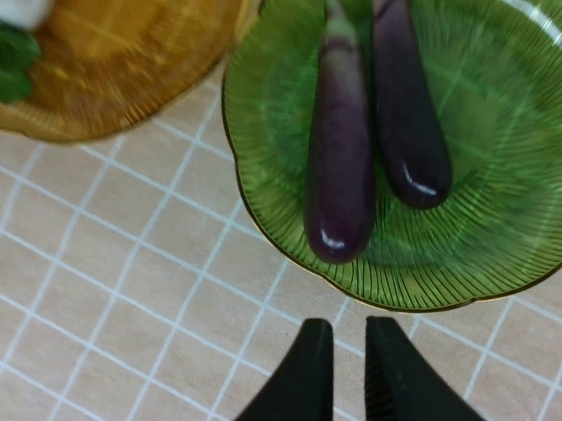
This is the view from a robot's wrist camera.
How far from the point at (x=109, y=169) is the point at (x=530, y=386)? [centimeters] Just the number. 32
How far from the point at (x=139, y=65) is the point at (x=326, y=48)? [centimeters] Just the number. 14
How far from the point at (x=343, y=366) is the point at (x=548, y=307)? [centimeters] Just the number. 14
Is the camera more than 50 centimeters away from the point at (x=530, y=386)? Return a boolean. False
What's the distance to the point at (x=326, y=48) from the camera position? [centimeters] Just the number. 34
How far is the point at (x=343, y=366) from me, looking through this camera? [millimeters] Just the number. 350
